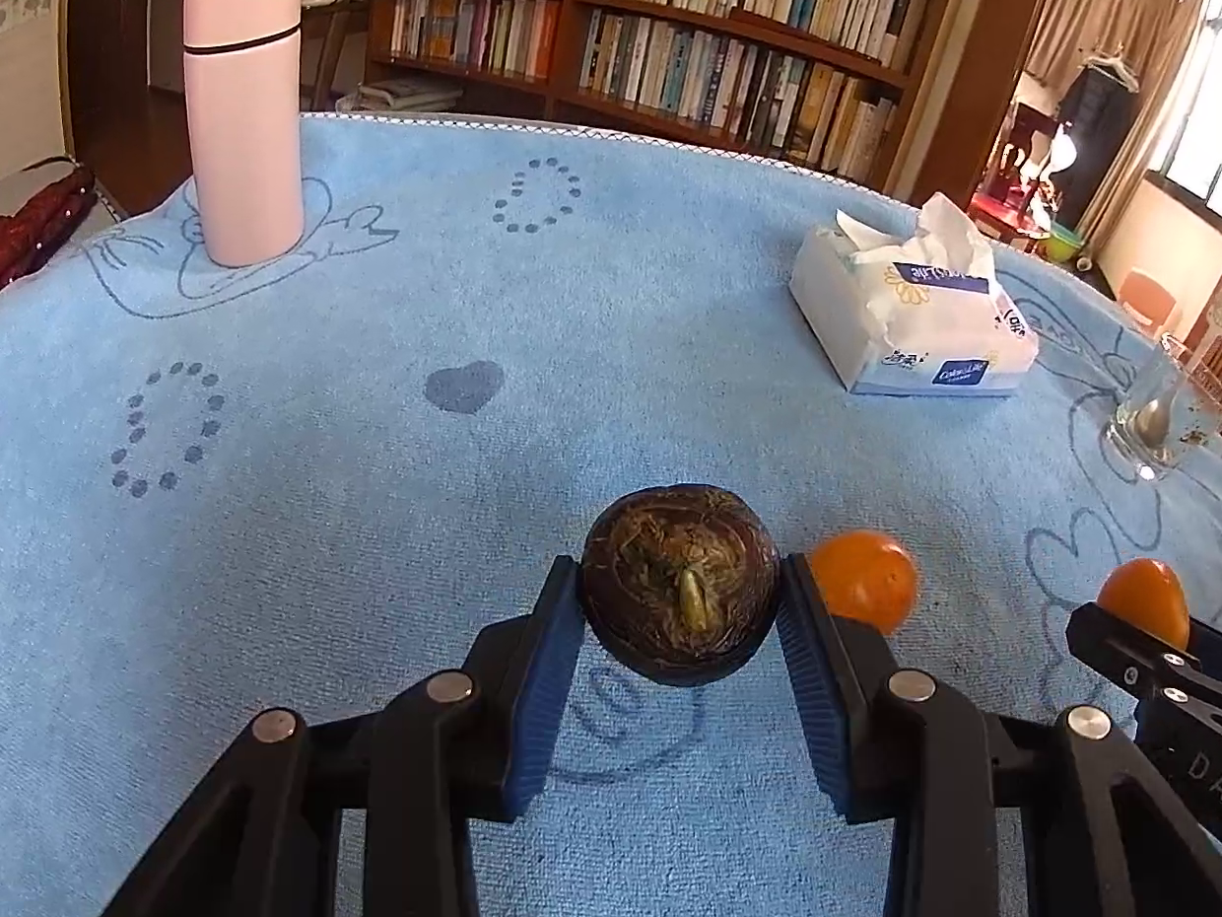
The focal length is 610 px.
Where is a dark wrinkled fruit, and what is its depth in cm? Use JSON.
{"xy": [677, 564], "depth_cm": 10.5}
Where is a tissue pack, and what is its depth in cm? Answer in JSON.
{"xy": [908, 318], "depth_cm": 27.3}
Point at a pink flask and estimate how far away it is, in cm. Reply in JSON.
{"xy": [239, 21], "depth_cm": 17.4}
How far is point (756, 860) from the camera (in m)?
0.132
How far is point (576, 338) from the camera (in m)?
0.269
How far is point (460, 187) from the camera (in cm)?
33.9
